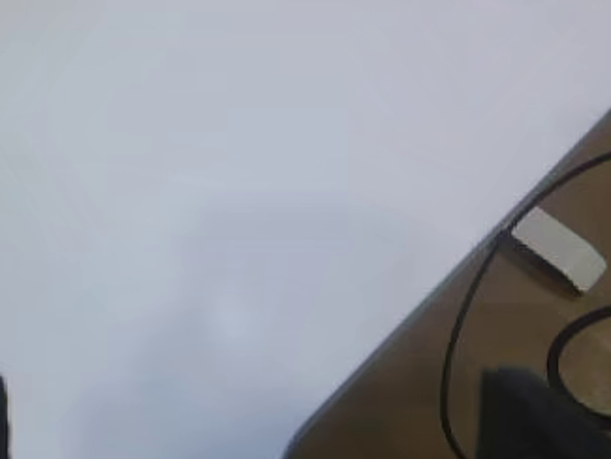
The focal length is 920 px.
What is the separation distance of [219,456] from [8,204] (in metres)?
0.138

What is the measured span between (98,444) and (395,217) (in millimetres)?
154

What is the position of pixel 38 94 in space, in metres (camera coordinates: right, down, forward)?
(-0.122, -0.061, 0.412)

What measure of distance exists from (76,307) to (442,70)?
0.205 meters

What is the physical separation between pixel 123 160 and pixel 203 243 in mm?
55

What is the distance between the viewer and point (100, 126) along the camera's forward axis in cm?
40.6

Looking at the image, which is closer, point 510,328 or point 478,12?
point 478,12

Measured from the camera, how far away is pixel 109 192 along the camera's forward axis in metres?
0.388

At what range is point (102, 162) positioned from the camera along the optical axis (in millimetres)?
396

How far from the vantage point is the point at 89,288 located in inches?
14.35

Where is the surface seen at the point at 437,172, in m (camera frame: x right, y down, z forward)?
(0.057, -0.025, 0.410)

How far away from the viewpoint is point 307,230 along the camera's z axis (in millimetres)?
389

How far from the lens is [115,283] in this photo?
36.7 centimetres

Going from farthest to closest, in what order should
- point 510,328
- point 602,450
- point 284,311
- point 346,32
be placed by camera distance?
point 510,328 > point 346,32 > point 284,311 > point 602,450

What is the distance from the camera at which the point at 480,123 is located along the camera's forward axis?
427 mm

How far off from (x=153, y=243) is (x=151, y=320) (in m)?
0.035

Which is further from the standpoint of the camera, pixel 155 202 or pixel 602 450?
pixel 155 202

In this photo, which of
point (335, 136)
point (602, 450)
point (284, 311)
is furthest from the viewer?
point (335, 136)

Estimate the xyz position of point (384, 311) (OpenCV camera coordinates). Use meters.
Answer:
(0.031, 0.032, 0.373)

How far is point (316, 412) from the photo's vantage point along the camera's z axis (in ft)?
1.147

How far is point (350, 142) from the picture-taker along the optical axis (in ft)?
1.361

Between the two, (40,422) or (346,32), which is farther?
(346,32)

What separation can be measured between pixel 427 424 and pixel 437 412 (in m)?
0.018
